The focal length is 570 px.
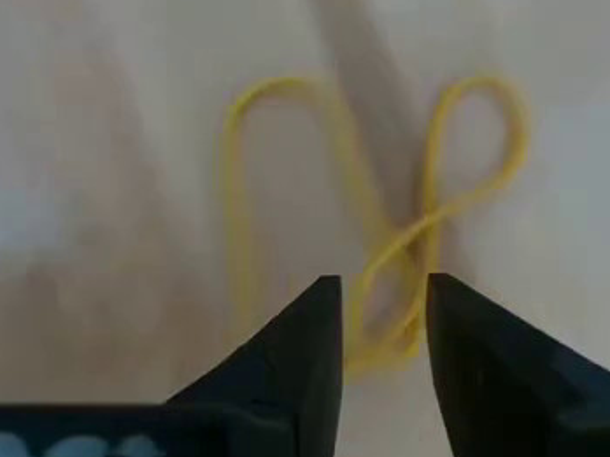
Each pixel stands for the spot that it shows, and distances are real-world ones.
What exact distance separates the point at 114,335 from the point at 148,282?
0.041 ft

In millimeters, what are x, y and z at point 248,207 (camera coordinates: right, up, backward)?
(-12, 5, -126)

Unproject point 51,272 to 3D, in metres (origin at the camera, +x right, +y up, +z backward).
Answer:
(-0.051, -0.009, -0.117)

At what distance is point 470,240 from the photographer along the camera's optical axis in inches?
5.50

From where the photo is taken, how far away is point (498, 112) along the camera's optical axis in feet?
0.463

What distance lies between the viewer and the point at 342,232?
0.433 ft

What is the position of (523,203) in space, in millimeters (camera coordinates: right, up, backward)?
(56, 6, -143)

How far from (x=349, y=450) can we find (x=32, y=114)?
0.100 meters

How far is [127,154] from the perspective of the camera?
0.395ft

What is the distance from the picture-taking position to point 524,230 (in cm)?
14.4

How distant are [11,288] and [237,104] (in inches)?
2.32

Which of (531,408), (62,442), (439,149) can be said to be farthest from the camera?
(439,149)

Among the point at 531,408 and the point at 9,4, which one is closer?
the point at 531,408

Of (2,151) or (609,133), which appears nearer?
(2,151)

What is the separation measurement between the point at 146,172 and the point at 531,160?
0.095 meters

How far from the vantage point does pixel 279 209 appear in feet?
0.421

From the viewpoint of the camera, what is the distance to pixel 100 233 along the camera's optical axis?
11.9 centimetres

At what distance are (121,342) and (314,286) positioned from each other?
47mm

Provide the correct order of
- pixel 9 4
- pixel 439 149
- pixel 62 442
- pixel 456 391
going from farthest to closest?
pixel 439 149, pixel 9 4, pixel 456 391, pixel 62 442

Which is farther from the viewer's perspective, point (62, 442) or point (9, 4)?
point (9, 4)

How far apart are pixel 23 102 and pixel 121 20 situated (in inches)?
1.02

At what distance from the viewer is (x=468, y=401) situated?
0.263 feet

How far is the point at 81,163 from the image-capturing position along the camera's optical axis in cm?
11.8
